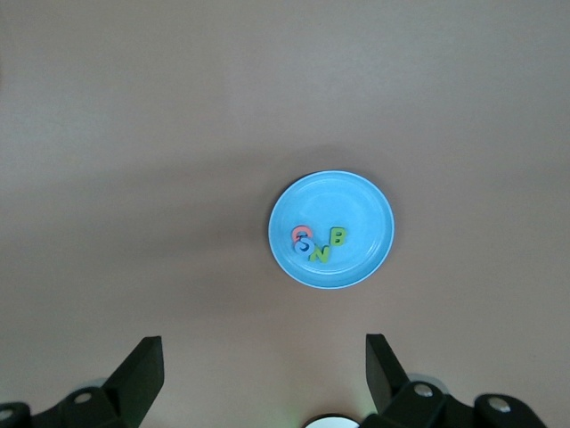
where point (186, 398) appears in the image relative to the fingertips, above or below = below
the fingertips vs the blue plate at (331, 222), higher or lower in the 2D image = lower
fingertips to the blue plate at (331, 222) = 409 millimeters
